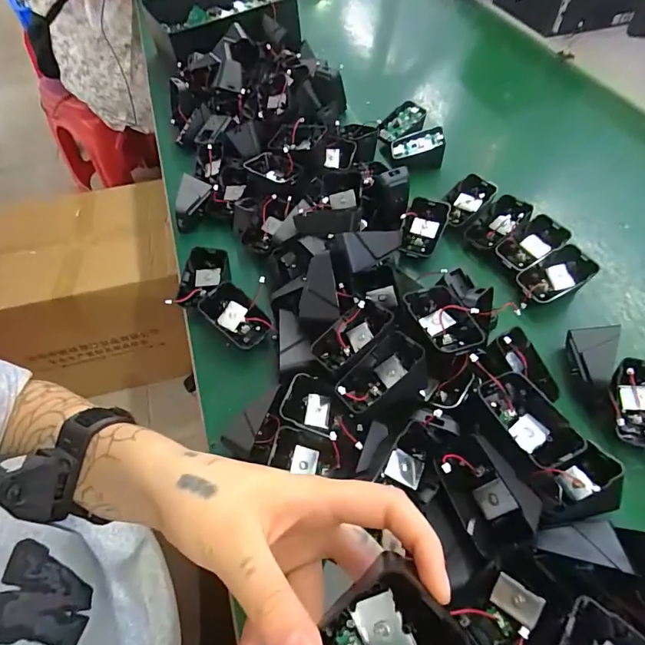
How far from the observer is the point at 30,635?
7.80 inches

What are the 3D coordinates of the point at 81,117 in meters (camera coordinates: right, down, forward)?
(-0.724, -0.618, 1.297)

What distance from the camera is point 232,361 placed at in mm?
445

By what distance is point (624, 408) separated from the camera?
365 millimetres

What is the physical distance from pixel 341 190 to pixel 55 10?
3.657 ft

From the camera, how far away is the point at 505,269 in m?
0.479

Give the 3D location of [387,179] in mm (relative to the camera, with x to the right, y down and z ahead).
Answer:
(71, -156, 471)

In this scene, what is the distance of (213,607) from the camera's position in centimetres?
45.4

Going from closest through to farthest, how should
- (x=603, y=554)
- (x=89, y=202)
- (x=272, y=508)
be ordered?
1. (x=272, y=508)
2. (x=603, y=554)
3. (x=89, y=202)

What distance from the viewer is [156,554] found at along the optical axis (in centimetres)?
39.6

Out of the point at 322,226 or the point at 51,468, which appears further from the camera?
the point at 322,226

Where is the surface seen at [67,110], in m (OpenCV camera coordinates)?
(-0.777, -0.646, 1.317)

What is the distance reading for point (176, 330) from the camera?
1.079 meters

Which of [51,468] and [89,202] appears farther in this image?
[89,202]

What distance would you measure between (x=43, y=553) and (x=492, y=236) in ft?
1.600

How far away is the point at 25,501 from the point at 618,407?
42.2 centimetres

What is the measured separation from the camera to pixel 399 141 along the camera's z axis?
593 mm

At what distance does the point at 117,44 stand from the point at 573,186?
1.126 meters

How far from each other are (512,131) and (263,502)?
0.993 metres

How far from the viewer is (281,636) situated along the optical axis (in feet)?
0.537

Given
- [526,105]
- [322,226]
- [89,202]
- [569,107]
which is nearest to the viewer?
[322,226]

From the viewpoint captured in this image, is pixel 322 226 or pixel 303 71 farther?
pixel 303 71

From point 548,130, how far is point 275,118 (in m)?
0.598
